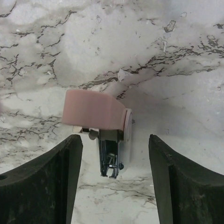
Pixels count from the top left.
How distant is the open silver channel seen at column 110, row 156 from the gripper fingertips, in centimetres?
It measures 1.5 centimetres.
